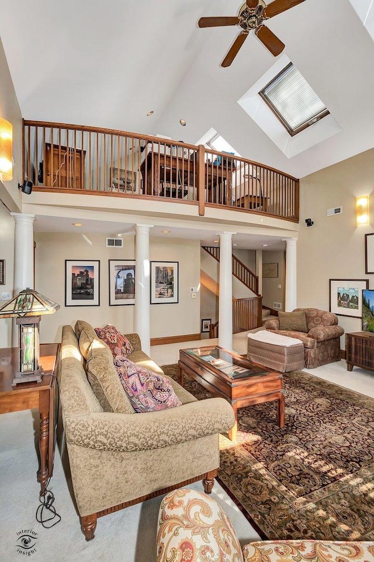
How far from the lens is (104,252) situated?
5.60 metres

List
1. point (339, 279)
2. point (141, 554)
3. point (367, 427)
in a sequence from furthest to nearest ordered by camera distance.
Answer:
point (339, 279), point (367, 427), point (141, 554)

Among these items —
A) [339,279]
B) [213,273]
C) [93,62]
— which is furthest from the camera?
[213,273]

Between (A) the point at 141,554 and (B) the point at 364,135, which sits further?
(B) the point at 364,135

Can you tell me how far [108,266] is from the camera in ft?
18.5

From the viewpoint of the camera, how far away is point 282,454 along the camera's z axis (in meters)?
2.24

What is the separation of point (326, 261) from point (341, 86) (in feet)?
9.59

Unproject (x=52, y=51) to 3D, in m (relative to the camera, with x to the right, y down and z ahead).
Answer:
(-1.54, -2.63, 3.03)

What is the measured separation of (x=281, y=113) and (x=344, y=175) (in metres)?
1.69

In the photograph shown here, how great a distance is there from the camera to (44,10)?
255cm

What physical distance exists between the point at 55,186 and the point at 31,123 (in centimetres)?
83

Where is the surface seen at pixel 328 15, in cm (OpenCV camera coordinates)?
(176, -331, 329)

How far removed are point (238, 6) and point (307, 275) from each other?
4734 millimetres

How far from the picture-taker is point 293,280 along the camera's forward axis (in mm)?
5973

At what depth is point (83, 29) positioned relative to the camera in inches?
117

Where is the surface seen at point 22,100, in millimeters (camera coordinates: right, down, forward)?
(-2145, -2354, 3443)

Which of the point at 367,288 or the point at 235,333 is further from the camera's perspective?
the point at 235,333

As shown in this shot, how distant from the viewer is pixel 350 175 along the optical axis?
191 inches

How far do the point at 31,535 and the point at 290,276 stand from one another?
5.73m

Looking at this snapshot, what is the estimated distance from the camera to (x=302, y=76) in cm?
421

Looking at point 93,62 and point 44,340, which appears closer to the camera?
point 93,62

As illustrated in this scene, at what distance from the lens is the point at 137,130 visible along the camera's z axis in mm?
6469

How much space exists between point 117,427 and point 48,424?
81 centimetres
